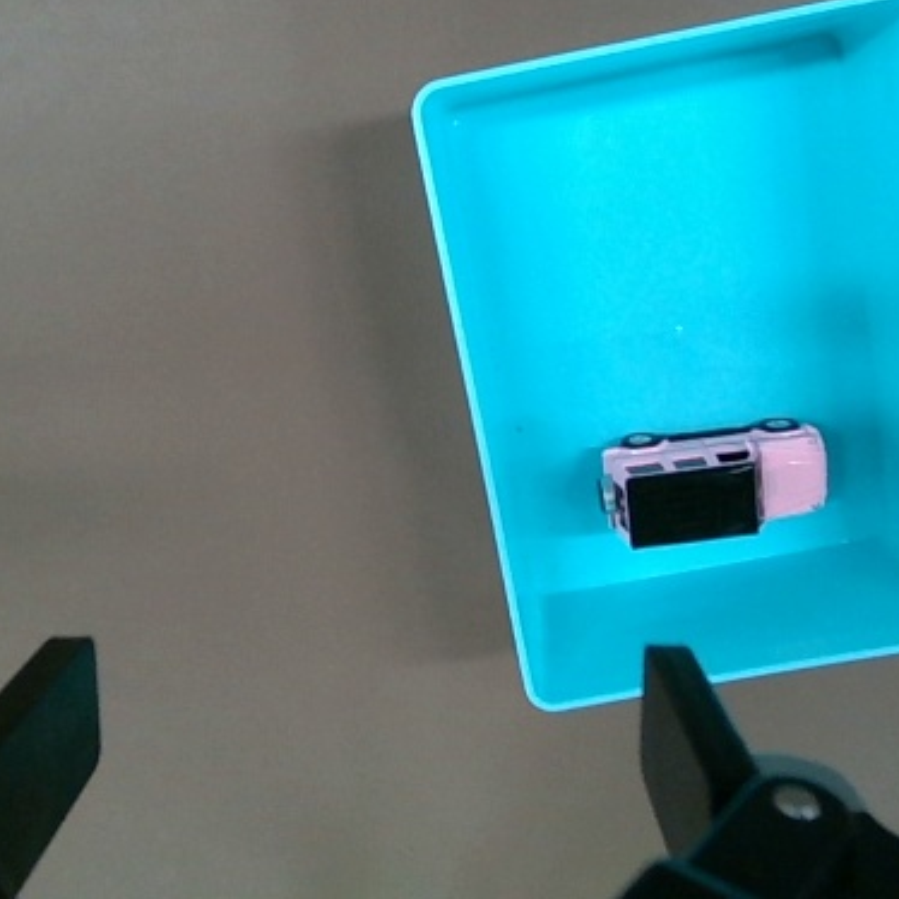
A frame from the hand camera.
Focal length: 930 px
- lateral correction for the pink jeep toy: Right.
- forward reach from the gripper tips to the pink jeep toy: 31.8 cm.
